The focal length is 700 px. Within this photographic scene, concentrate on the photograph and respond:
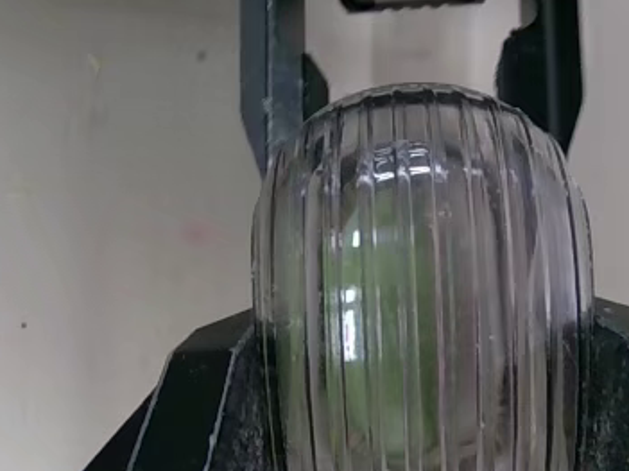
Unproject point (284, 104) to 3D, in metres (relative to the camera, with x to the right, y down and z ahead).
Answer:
(-0.006, -0.027, 0.146)

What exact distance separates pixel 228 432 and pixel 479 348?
0.030m

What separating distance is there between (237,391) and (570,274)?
42mm

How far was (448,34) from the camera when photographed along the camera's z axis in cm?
20.8

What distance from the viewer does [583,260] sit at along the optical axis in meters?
0.087

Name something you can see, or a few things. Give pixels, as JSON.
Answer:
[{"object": "clear ribbed lid", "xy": [418, 214]}]

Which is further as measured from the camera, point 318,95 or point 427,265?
point 318,95

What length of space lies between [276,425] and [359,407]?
0.51 inches

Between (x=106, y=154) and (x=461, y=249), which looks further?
(x=106, y=154)

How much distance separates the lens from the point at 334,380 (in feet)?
0.269

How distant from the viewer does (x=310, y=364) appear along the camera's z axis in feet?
0.275

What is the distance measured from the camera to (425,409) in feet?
0.261

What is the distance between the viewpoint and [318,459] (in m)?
0.085

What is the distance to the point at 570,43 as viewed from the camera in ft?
0.456

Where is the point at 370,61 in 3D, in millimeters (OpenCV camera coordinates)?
(16, -50, 205)

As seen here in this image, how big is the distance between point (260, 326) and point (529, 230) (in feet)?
0.118

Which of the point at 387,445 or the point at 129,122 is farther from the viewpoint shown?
the point at 129,122

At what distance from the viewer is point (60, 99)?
0.659 ft
